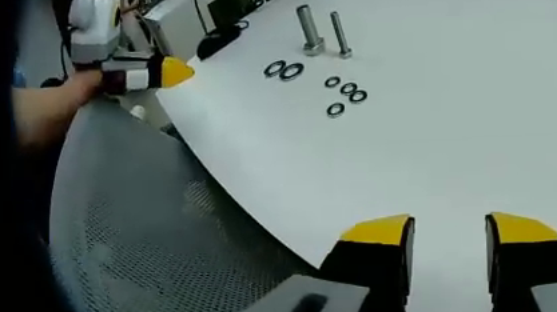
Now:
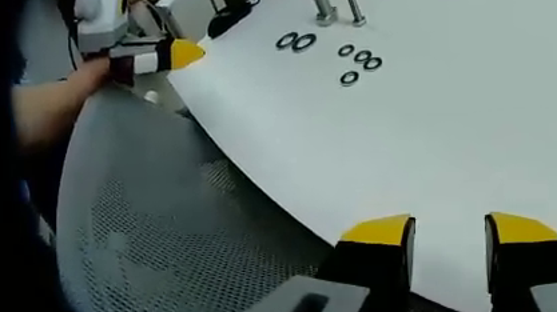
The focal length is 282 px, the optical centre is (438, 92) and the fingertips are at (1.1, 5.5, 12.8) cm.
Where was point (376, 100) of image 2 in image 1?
[361, 131]
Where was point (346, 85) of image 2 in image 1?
[332, 116]
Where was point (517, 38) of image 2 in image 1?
[499, 71]
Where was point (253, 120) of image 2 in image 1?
[240, 144]
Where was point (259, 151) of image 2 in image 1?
[246, 174]
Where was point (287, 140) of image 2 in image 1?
[274, 166]
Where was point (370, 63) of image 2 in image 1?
[356, 95]
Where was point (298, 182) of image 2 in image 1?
[284, 206]
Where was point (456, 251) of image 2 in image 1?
[452, 263]
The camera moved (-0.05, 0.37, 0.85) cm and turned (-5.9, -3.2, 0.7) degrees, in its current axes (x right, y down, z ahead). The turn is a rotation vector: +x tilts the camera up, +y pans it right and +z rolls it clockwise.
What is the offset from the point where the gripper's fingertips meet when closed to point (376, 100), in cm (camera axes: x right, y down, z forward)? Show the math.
Same point in image 1: (361, 131)
Lens distortion: small
Corrected for the turn = (361, 131) rotated by (5.9, 3.2, -0.7) degrees = (379, 102)
Disparity in x = 379 - 376 = 3 px, too small to triangulate
Depth ≈ 23.6 cm
Right of the camera = (x - centre x) × depth / focal length = (376 - 438) × 23.6 / 282 = -5.2 cm
Down from the camera = (y - centre y) × depth / focal length = (100 - 92) × 23.6 / 282 = 0.7 cm
Offset = (right, down, depth) - fingertips = (-5.2, 0.7, 23.6) - (1.1, 5.5, 12.8) = (-6.3, -4.8, 10.8) cm
Between the fingers? no
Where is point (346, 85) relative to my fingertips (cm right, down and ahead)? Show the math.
Same point in image 1: (332, 116)
Lens distortion: small
Corrected for the turn = (332, 116) rotated by (5.9, 3.2, -0.7) degrees = (350, 88)
Disparity in x = 350 - 346 = 4 px, too small to triangulate
Depth ≈ 25.6 cm
Right of the camera ≈ -8.7 cm
Down from the camera ≈ -0.7 cm
Offset = (right, down, depth) - fingertips = (-8.7, -0.7, 25.6) - (1.1, 5.5, 12.8) = (-9.8, -6.2, 12.8) cm
Between the fingers? no
